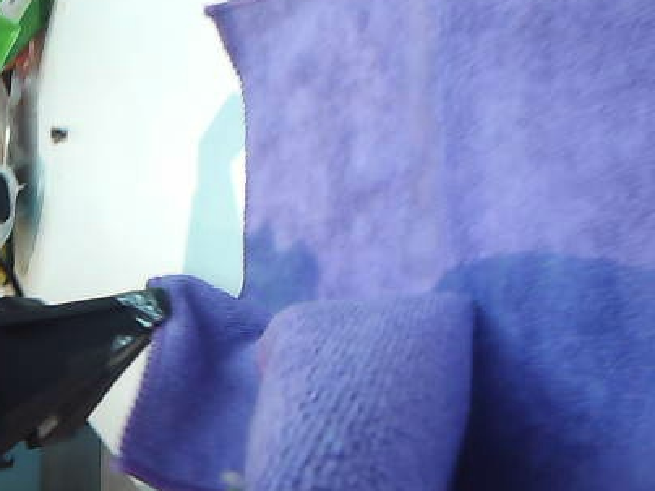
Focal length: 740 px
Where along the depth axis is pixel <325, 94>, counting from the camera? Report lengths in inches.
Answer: 11.3 inches
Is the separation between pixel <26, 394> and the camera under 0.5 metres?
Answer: yes
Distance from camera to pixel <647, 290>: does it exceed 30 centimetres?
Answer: no
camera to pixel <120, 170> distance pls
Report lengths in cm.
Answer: 52.2 centimetres
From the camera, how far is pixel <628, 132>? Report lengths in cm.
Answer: 17.3 centimetres
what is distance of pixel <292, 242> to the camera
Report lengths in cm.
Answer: 31.1 centimetres
